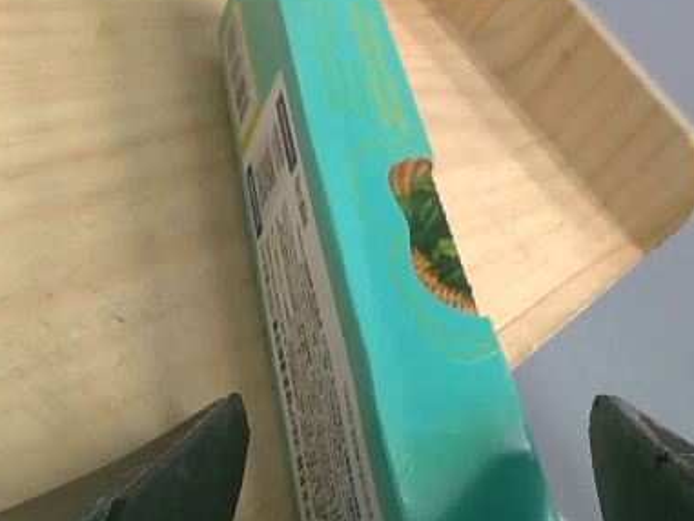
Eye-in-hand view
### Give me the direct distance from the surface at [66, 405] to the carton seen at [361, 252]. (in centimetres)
Roughly 7.0 centimetres in a straight line.

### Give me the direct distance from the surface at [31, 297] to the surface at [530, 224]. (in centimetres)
Roughly 19.9 centimetres in a straight line.

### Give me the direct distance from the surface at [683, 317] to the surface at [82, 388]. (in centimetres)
Roughly 68.0 centimetres in a straight line.

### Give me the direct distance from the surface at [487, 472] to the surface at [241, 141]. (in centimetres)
Roughly 12.5 centimetres in a straight line.

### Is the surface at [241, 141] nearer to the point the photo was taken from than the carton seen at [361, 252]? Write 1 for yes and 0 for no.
0

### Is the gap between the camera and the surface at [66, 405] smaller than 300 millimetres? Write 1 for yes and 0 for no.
1

